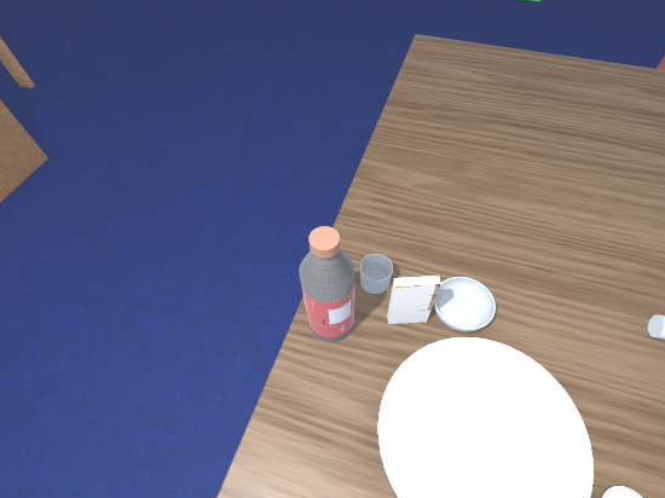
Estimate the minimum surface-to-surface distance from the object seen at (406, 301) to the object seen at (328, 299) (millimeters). around 46 mm
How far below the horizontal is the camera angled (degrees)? around 52 degrees
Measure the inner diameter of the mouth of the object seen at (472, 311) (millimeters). around 77 mm
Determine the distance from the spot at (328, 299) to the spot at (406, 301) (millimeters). around 111 mm
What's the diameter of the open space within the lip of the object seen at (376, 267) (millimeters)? around 44 mm
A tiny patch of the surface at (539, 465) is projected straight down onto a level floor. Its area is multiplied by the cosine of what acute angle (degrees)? around 1 degree
